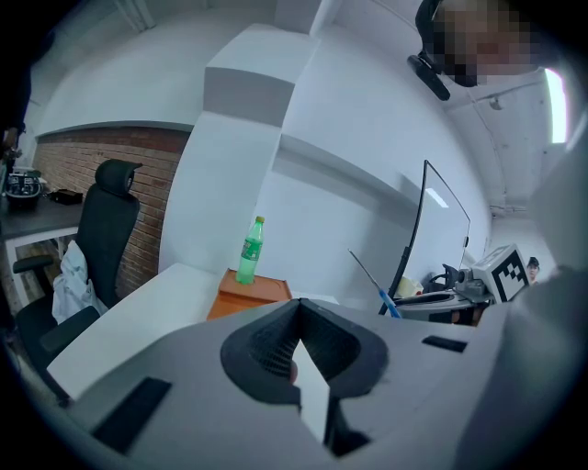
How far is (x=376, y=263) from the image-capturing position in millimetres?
974

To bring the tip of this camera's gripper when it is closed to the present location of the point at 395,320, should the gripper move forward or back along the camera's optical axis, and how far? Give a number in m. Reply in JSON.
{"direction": "back", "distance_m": 0.045}

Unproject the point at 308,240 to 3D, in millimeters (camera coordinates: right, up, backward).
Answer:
(82, -39, -833)

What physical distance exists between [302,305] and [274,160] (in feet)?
2.612

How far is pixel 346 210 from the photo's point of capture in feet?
2.829

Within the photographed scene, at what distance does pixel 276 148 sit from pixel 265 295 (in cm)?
62.4

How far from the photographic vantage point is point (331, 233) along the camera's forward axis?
85.9 centimetres

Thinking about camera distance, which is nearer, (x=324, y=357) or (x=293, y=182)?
(x=324, y=357)

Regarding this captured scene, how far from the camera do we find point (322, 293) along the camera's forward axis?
90.8 cm

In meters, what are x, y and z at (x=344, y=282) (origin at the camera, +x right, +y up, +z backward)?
(0.361, -0.350, -0.934)

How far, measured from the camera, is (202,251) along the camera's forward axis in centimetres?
54.0

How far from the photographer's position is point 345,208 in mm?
859

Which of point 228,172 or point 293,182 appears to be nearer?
point 228,172

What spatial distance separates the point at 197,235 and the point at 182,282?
20.8cm

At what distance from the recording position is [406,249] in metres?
0.658

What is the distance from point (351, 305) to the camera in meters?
0.985

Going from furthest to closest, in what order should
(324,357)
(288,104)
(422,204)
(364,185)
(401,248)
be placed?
1. (401,248)
2. (364,185)
3. (422,204)
4. (288,104)
5. (324,357)

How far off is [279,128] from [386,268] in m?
1.213

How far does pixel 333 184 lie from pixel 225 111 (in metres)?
0.707

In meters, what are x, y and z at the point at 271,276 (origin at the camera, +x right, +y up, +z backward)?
(-0.141, -0.263, -0.816)

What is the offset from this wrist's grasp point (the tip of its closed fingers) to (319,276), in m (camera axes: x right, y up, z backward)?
(0.154, -0.232, -0.774)

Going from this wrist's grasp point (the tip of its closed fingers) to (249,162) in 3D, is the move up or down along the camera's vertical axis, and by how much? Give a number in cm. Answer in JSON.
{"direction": "up", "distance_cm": 35.7}

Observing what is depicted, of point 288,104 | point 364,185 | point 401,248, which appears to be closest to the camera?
point 288,104

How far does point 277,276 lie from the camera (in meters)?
0.825

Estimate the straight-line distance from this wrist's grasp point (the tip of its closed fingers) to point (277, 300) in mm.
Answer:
361

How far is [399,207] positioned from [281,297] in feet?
3.642

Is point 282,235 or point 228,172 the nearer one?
point 228,172
